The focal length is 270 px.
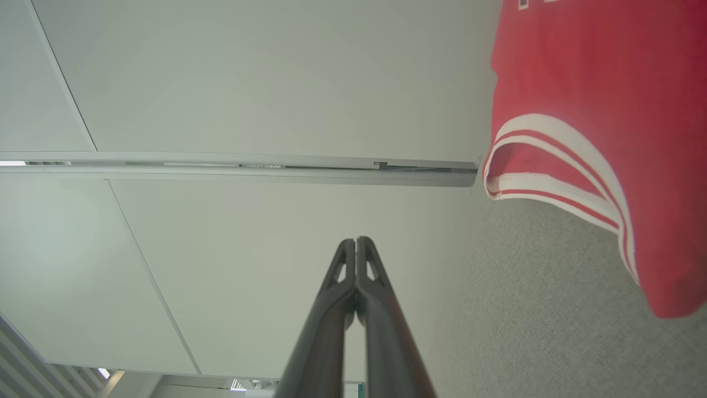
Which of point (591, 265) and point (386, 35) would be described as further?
point (386, 35)

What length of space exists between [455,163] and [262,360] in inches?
43.47

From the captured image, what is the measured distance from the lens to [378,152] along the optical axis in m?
0.70

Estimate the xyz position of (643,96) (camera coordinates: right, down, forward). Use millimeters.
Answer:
(107, -44, 94)

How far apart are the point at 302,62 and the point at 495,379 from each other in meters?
0.67

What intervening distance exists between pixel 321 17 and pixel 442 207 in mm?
535

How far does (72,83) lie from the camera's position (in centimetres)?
65.1

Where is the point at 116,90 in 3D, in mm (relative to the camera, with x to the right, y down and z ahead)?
(-581, -313, 656)

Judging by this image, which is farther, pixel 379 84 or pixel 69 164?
pixel 69 164

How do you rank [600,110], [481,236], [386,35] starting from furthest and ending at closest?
[386,35]
[481,236]
[600,110]

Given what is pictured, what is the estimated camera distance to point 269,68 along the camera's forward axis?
2.027 feet

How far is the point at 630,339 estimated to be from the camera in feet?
0.48

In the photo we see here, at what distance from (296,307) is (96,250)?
0.72 metres

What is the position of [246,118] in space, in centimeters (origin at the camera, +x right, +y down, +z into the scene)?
(-26.4, -24.8, 68.0)

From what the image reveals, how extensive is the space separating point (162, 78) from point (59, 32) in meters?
0.25

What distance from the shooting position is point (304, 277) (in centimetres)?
91.9

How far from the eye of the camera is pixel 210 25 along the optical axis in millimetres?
576

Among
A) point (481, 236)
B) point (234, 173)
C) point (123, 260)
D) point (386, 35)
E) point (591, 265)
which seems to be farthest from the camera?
point (123, 260)

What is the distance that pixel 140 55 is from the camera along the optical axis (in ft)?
2.00

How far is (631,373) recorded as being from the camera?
14.5 cm

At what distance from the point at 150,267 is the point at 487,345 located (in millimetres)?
1079

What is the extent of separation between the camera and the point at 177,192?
2.605 ft

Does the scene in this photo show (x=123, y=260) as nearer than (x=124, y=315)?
Yes
